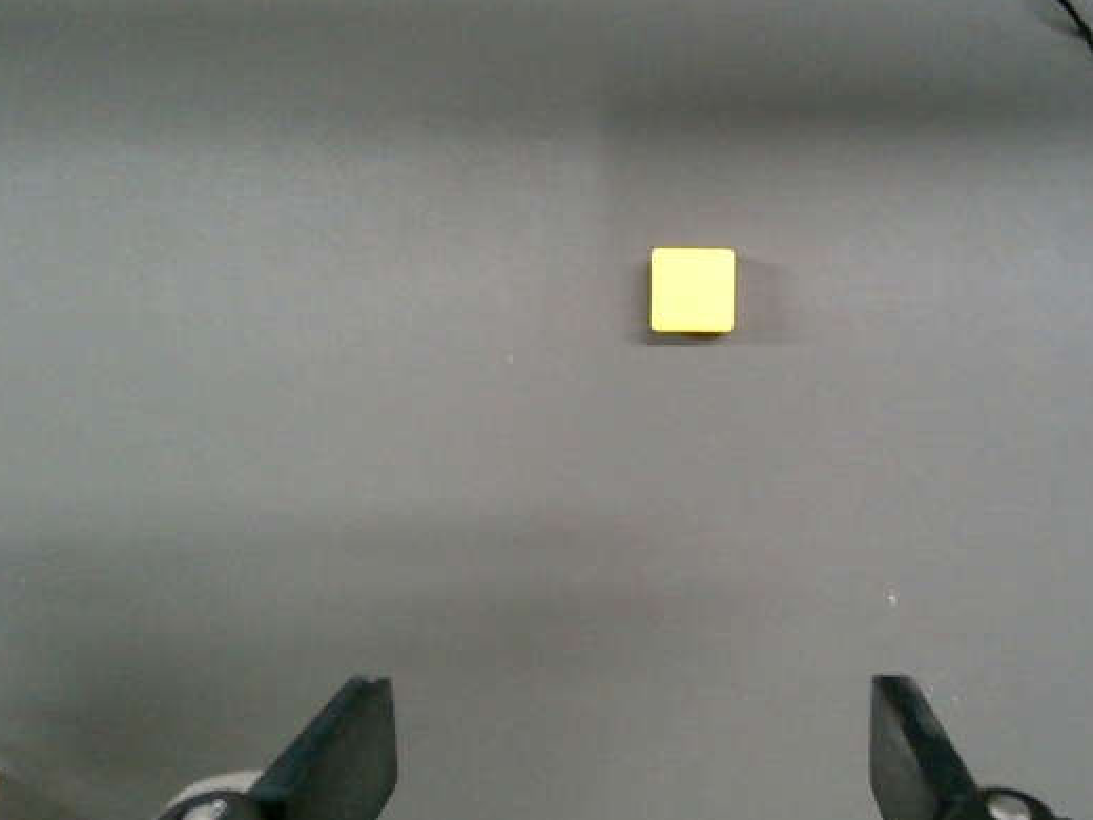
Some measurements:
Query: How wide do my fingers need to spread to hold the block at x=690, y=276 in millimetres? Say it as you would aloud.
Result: Fifty millimetres.
